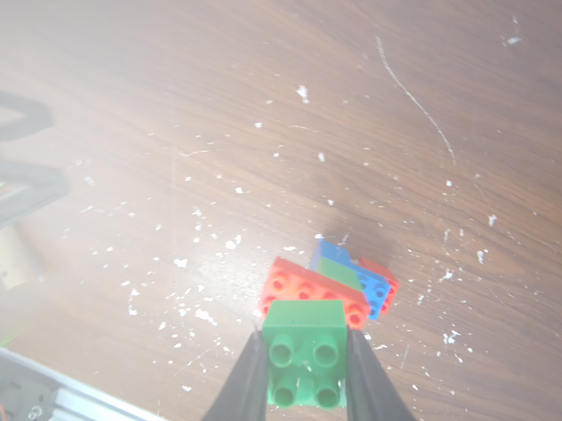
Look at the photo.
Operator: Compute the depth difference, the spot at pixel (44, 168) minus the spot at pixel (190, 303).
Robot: -149mm
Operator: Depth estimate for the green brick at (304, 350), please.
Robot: 83mm
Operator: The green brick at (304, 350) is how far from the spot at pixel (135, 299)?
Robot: 274mm
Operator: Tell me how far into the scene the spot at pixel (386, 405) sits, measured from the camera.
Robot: 53mm
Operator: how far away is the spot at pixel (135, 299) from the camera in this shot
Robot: 287mm
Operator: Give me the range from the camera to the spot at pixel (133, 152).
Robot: 269mm
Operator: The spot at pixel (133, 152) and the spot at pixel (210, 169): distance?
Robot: 86mm
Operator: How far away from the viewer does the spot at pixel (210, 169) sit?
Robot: 259mm
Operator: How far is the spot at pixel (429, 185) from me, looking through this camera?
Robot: 227mm
